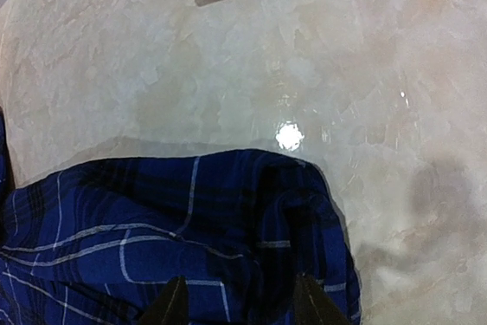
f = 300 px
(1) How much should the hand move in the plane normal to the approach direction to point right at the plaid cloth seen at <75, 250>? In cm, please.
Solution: 12.6 left, 7.3 down
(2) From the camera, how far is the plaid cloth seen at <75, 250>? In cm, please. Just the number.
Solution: 19.4
